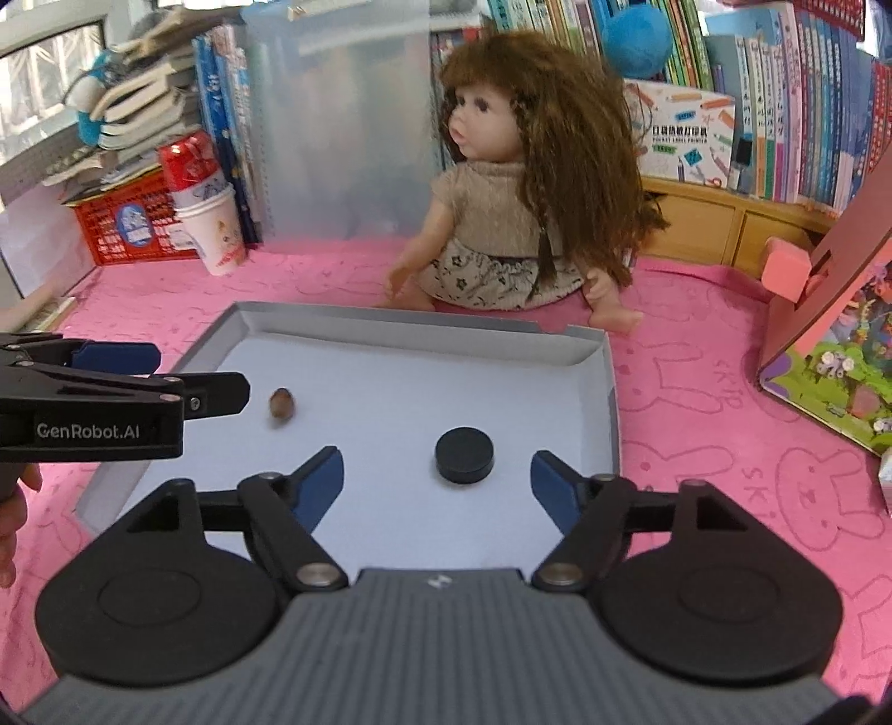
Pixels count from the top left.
<question>Would you say the flat black disc or the shallow grey tray is farther from the camera?</question>
<answer>The shallow grey tray is further.</answer>
<question>Is the paper cup or the long-haired doll the nearer one?</question>
<answer>The nearer one is the long-haired doll.</answer>
<question>gripper aperture needed for the flat black disc?</question>
<answer>Roughly 3.3 cm.</answer>
